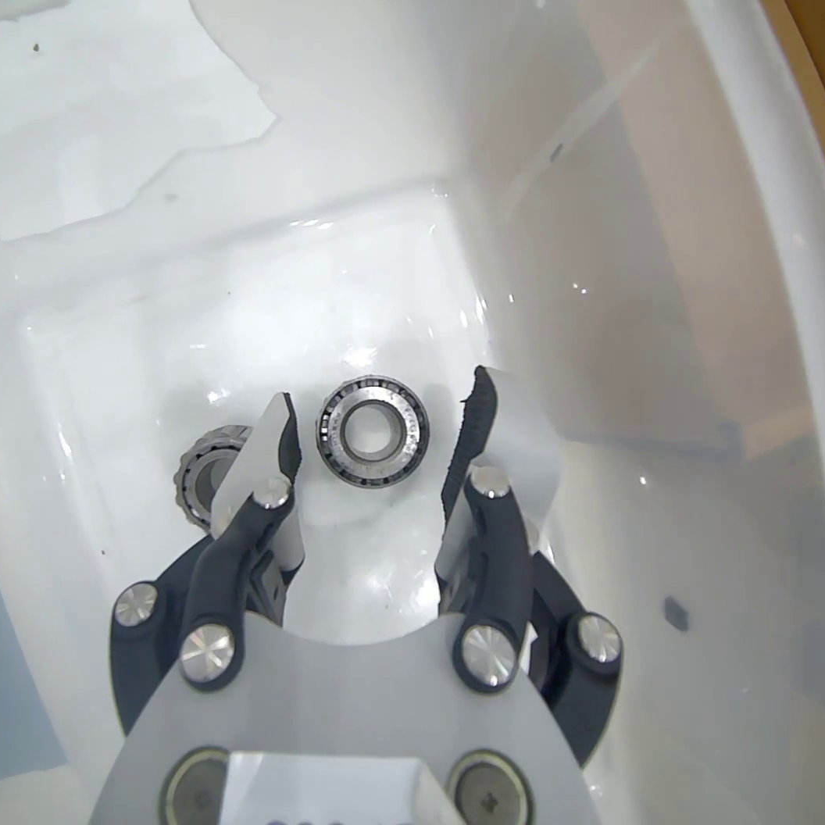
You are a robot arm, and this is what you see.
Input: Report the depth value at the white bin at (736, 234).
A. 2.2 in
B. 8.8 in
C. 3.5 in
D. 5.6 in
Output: A
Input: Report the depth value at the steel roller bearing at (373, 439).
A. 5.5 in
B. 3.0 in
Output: A
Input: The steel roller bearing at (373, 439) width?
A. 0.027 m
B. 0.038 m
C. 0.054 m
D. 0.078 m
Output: B
